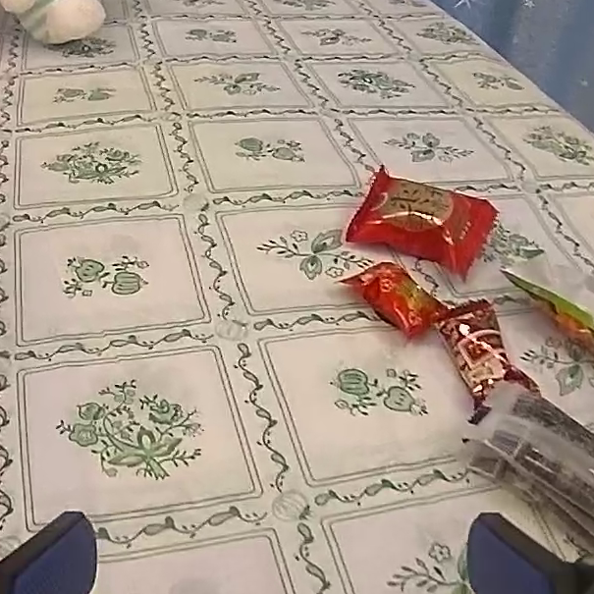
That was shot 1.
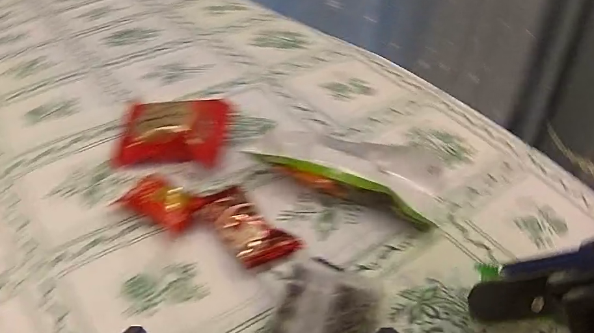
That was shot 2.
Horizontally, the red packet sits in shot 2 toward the left.
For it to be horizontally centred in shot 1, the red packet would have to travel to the left.
